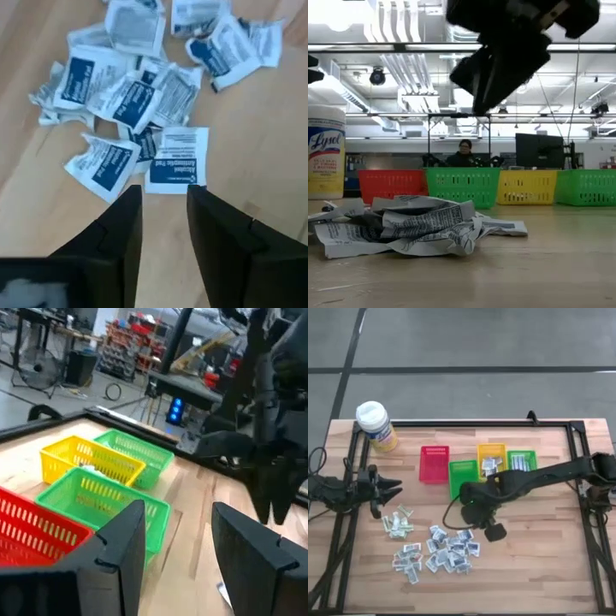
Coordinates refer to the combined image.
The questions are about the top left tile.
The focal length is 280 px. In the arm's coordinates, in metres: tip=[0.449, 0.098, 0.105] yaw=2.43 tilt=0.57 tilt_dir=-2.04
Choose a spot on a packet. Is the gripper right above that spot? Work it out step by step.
Packet: at (177, 160)
Going straight down, the gripper lands at: (178, 204)
Gap right in the image ≈ 0.000 m
Gap up in the image ≈ 0.034 m
Image right, in the arm's axes = (cos(yaw), sin(yaw)) = (cos(2.43), sin(2.43)) = (-0.757, 0.653)
Image up, in the arm's axes = (-sin(yaw), cos(yaw)) = (-0.653, -0.757)
Move = gap right × image right + gap up × image up = 0.000 × (-0.757, 0.653) + 0.034 × (-0.653, -0.757) = (-0.022, -0.026) m
Goal = tip + move = (0.449, 0.098) + (-0.022, -0.026) = (0.427, 0.072) m
Length of the move = √((-0.022)² + (-0.026)²) = 0.034 m
Lined up (within 0.02 m)? 0.034 ≥ 0.02, so no
